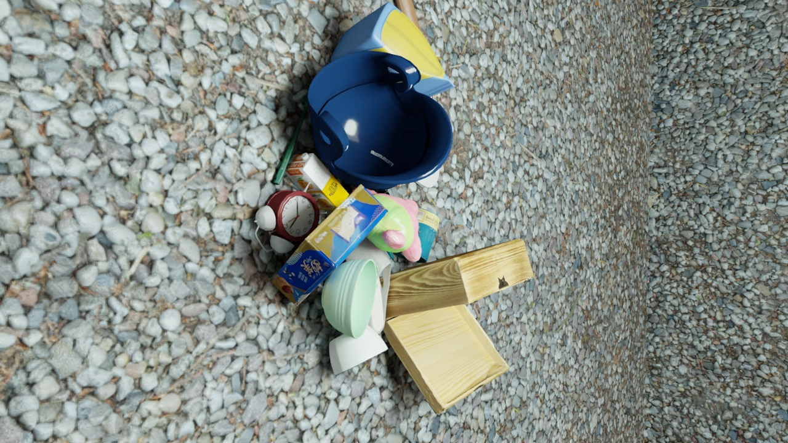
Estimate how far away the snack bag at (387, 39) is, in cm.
112.7
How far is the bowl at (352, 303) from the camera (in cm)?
105.3
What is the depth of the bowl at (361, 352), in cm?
111.2
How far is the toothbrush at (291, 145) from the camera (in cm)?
104.3
